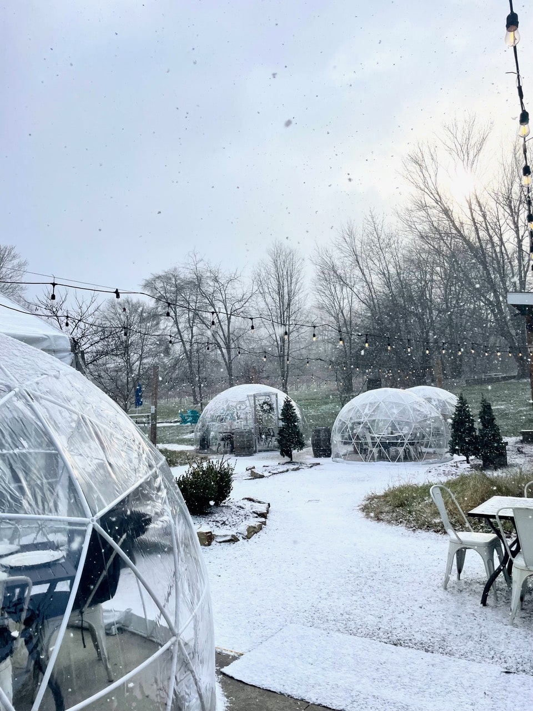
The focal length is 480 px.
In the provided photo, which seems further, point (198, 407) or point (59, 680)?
point (198, 407)

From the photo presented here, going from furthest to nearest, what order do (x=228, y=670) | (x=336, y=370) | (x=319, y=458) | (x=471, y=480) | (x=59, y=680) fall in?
(x=336, y=370) > (x=319, y=458) > (x=471, y=480) > (x=228, y=670) > (x=59, y=680)

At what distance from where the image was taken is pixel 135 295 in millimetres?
27906

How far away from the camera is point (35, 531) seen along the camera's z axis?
174cm

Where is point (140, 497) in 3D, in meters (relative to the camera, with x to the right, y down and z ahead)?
(-0.60, 0.68, 2.27)

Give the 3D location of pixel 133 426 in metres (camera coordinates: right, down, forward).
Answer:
(-0.78, 0.42, 2.80)

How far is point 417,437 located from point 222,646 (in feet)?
36.6

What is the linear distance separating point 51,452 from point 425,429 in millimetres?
13325

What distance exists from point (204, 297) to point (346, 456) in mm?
16726

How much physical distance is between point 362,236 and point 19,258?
1934 cm

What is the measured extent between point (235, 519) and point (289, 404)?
347 inches

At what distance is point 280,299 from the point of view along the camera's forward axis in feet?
94.3

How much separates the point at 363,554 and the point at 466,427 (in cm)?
778

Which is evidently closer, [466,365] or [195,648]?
[195,648]

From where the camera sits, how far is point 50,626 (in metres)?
1.64

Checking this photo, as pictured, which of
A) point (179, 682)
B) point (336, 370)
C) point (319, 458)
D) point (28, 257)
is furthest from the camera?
point (336, 370)

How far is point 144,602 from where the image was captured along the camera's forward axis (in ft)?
6.50

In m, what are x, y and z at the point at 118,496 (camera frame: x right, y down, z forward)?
(-0.65, 0.62, 2.11)

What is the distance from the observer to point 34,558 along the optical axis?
5.44 ft

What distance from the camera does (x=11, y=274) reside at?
1959 cm

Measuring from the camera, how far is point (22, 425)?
2014 mm

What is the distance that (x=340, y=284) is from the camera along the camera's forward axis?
29.9 meters

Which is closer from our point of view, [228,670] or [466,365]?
[228,670]
